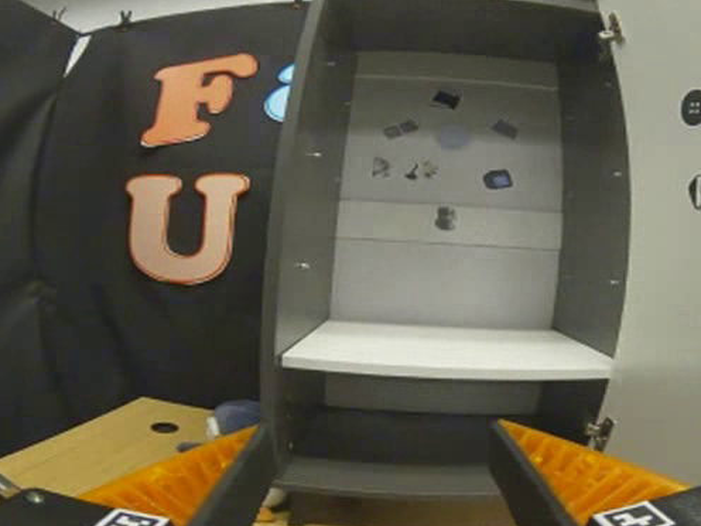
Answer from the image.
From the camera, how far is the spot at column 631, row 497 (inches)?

The spot at column 631, row 497 has a depth from the camera of 3.2 inches.

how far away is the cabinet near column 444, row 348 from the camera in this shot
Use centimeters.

The camera is separated from the cabinet near column 444, row 348 by 56.4 centimeters.

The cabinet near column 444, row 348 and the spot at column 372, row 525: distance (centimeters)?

The real-world distance between the cabinet near column 444, row 348 and the spot at column 372, row 525 is approximately 29.6 centimeters.

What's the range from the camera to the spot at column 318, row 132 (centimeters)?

The camera is separated from the spot at column 318, row 132 by 54.4 centimeters.

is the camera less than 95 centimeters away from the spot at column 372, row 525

yep

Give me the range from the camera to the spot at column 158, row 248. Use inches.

Looking through the camera, the spot at column 158, row 248 is about 37.2 inches away.

